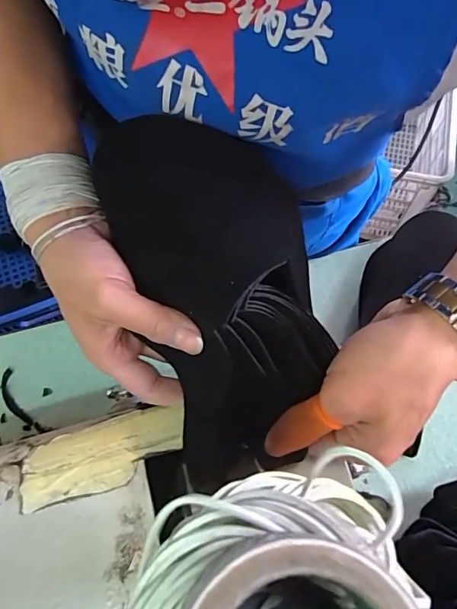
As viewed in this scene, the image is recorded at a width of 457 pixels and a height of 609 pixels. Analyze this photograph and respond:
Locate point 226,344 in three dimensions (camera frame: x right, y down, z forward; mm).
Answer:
(-1, 23, 265)

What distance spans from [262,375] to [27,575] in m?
0.18

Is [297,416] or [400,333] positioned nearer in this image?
[400,333]

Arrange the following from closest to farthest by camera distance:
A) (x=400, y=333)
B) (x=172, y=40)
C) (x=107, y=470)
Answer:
(x=400, y=333) → (x=172, y=40) → (x=107, y=470)

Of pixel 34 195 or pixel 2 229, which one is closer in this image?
pixel 34 195

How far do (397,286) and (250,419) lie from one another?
26.9cm

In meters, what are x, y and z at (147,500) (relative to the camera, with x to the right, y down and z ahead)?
(-0.049, 0.119, 0.275)

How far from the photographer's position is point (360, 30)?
0.22 m

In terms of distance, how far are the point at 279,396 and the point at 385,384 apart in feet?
0.20

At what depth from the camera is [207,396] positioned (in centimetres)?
27.5

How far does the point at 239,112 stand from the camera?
10.40 inches

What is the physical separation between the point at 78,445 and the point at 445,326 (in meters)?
0.23

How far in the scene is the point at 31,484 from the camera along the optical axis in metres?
0.28

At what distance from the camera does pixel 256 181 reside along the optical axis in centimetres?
28.8

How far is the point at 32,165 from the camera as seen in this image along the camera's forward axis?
285 mm

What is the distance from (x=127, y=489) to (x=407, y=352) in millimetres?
183

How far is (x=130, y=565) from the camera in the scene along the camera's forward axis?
0.863ft

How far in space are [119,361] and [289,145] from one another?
17.1 centimetres

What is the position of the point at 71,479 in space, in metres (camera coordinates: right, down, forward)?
(-0.097, 0.108, 0.280)

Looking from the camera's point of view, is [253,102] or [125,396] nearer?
[253,102]

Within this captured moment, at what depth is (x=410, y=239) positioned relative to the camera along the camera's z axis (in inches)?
18.71

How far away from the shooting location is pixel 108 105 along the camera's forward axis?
12.79 inches

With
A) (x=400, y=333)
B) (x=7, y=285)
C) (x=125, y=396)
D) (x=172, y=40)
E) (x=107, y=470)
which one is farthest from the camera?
(x=7, y=285)
